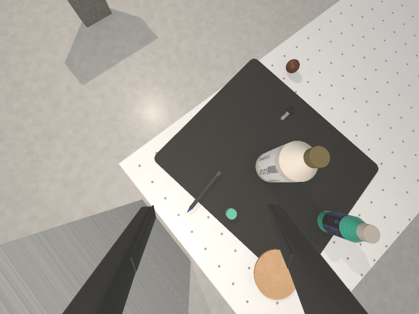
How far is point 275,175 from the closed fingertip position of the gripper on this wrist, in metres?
0.240

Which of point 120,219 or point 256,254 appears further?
point 120,219

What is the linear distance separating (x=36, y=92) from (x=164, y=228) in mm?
1371

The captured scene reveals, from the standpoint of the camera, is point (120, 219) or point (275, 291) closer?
point (275, 291)

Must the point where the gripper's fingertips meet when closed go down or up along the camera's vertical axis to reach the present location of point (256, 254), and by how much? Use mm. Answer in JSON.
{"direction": "down", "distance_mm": 173}

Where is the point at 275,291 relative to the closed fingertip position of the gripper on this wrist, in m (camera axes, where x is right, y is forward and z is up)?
(0.133, 0.250, -0.241)

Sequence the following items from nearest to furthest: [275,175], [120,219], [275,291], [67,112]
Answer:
[275,175], [275,291], [120,219], [67,112]

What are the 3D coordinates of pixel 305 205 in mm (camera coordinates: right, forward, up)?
(213, 388, -107)

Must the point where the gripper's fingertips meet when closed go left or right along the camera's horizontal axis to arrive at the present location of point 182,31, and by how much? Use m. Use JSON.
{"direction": "left", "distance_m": 0.229}

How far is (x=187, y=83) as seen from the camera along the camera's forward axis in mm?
1400

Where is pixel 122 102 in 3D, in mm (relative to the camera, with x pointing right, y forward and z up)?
(-662, 1332, 412)

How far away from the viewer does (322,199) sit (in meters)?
0.394

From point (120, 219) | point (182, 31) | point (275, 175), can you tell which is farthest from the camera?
point (182, 31)

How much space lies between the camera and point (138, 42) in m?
1.416

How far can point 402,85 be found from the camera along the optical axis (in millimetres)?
461

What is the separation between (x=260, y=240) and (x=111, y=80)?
152.0 cm

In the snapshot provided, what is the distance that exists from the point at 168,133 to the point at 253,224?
27.1 cm

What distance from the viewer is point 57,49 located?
134.9 centimetres

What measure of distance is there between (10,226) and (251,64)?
1.725 metres

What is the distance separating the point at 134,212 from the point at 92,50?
1.317m

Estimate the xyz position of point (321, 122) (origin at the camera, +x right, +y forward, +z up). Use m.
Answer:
(0.271, 0.422, 0.083)

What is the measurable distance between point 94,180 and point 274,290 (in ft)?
4.243

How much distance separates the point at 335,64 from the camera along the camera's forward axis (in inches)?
17.80

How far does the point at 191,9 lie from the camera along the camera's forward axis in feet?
4.934

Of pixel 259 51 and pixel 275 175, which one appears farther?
pixel 259 51

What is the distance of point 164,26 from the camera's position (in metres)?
1.458

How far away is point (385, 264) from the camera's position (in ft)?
4.344
